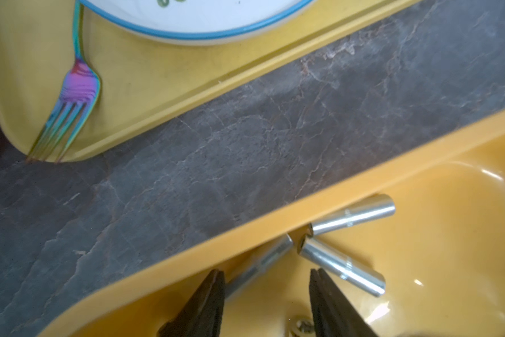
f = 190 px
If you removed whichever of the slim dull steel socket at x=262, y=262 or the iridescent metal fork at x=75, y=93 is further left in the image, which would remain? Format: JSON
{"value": "the slim dull steel socket"}
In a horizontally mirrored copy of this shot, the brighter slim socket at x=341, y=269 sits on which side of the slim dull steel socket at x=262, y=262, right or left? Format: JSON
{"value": "left"}
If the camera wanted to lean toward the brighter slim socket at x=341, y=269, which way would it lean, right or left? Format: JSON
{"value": "right"}
